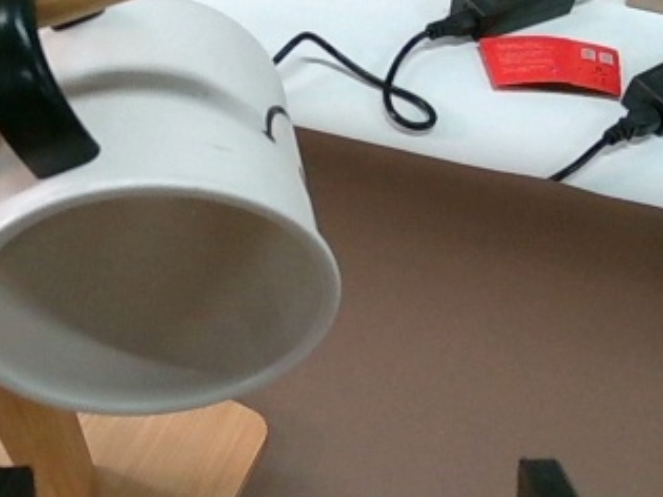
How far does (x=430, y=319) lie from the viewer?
1.675ft

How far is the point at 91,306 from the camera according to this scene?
0.811 ft

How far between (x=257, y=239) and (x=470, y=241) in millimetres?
336

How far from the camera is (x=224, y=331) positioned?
9.73 inches

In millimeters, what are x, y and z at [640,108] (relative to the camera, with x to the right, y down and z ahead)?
(243, -110, 630)

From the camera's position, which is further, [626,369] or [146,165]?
[626,369]

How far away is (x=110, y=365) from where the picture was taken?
0.245 m

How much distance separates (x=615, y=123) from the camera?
64.0 cm

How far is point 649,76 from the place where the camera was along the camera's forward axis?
0.635 metres

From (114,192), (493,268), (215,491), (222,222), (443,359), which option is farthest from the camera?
(493,268)

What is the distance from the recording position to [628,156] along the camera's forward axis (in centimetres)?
62.0

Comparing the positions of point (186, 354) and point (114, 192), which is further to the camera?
point (186, 354)

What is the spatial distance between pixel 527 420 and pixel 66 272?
1.038 ft

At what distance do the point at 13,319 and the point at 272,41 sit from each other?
480 mm

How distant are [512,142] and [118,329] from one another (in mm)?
434

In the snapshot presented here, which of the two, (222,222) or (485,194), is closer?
(222,222)

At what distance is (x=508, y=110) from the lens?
25.14 inches

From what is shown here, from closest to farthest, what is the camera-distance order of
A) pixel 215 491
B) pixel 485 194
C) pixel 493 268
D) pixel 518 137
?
1. pixel 215 491
2. pixel 493 268
3. pixel 485 194
4. pixel 518 137

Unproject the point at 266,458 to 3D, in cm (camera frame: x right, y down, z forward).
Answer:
(-3.5, 11.2, 45.0)

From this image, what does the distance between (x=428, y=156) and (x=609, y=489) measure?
0.251 meters

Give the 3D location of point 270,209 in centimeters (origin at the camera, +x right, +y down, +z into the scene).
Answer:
(-1.4, -0.9, 18.6)

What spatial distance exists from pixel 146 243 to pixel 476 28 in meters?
0.496

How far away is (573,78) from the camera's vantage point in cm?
65.2
